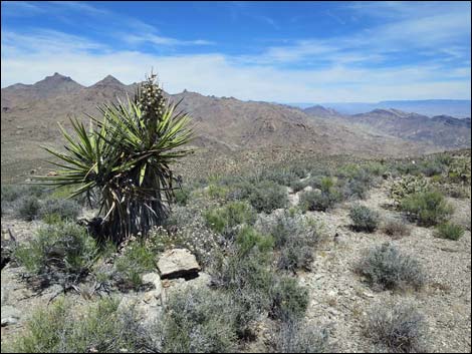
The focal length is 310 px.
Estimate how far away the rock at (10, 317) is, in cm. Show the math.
Edges: (7, 305), (7, 325)
True size ~ 24.5 cm
Apparent size = 325 - 305 = 20 px
Distance from the camera = focal length * true size / apparent size = 310 * 24.5 / 20 = 379.8 cm
